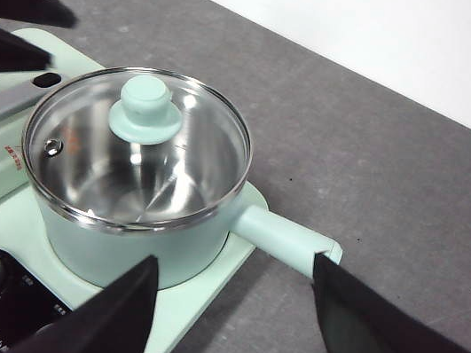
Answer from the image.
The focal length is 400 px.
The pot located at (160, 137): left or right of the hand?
The lateral correction needed for the pot located at (160, 137) is to the left.
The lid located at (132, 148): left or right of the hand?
The lateral correction needed for the lid located at (132, 148) is to the left.
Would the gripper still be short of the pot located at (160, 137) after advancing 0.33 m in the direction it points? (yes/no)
no
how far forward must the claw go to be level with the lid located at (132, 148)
To be level with the lid located at (132, 148), the gripper must still advance 164 mm.
